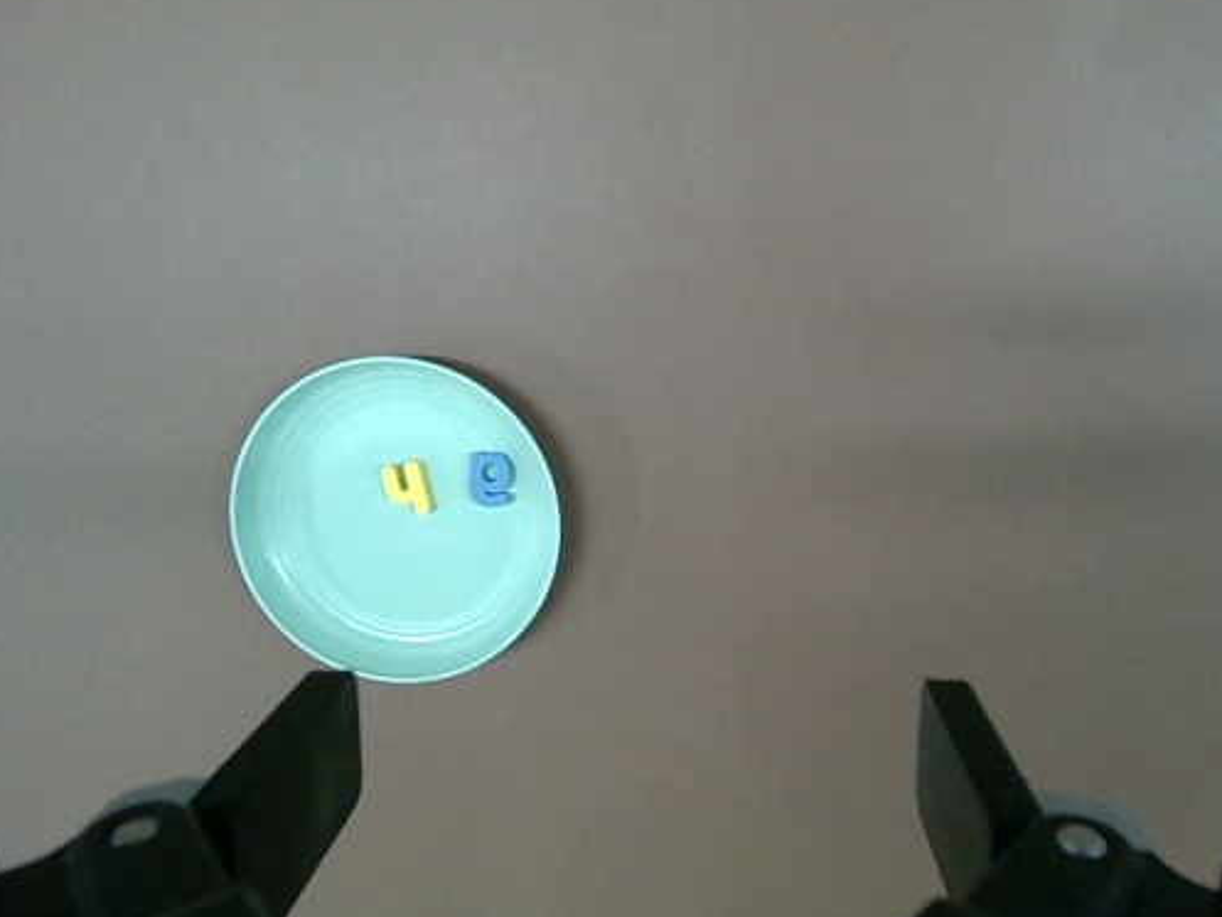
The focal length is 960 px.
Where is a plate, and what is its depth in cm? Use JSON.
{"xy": [394, 515], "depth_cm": 58.4}
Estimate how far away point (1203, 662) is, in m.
0.58
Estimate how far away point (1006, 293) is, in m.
0.56
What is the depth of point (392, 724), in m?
0.61
